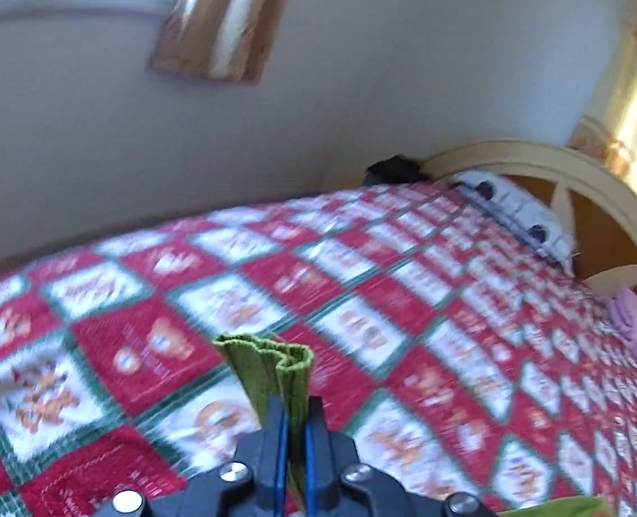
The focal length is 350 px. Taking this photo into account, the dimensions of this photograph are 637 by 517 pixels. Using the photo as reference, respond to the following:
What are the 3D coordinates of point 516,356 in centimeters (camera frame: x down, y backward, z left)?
(13.5, -44.8, -30.8)

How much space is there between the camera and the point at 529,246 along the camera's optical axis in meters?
1.144

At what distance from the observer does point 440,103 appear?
1.603 m

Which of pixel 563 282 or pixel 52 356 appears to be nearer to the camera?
pixel 52 356

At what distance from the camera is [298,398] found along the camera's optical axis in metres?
0.092

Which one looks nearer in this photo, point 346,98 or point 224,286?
point 224,286

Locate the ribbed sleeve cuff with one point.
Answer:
(274, 370)

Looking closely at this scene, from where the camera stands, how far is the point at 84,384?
0.177m

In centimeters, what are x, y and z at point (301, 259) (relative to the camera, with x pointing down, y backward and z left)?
(0.1, -42.1, 2.0)

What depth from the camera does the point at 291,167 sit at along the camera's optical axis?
64.41 inches

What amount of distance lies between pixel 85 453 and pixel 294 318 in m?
0.220

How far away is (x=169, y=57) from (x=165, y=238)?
79.0 centimetres

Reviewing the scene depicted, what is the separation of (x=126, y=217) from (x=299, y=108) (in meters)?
0.852

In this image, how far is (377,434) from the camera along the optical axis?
246 millimetres

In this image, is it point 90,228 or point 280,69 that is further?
point 280,69

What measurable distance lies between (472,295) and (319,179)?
1481 mm

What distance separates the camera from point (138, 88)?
2.783ft

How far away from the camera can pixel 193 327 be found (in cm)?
26.4
